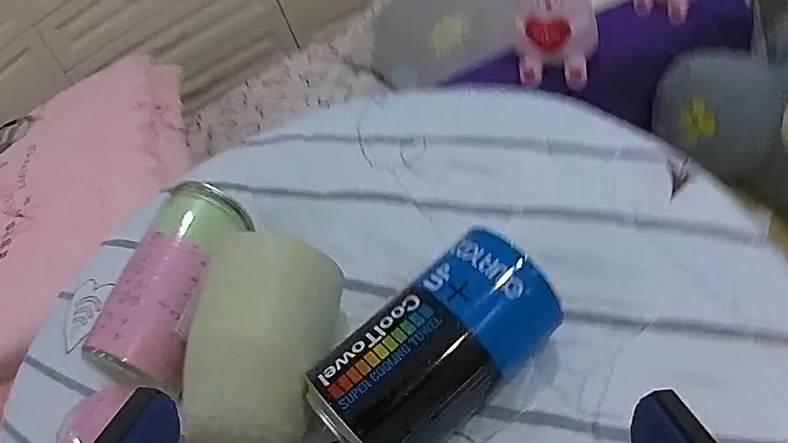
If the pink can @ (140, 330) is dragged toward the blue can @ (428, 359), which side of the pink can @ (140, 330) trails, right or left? left
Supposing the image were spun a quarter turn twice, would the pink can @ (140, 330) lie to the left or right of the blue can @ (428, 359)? right
